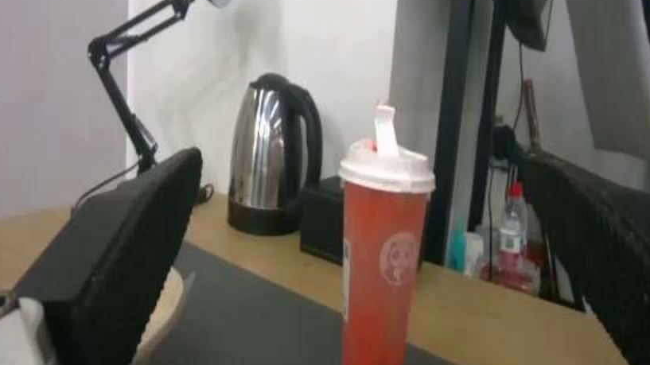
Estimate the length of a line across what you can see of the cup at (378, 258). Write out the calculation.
True size ≈ 6.8 cm
Endpoints: (343, 258), (418, 258)
Size in the image = 418 − 343 = 75 px
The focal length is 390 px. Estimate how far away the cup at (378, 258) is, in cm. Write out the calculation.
Depth = focal length × true size ÷ size in the image = 390 × 6.8 ÷ 75 = 35.4 cm
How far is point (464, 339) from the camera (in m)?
0.520
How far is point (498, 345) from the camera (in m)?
0.516
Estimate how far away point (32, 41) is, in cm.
98.5
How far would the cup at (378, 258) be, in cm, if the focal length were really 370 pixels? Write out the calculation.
Depth = focal length × true size ÷ size in the image = 370 × 6.8 ÷ 75 = 33.5 cm
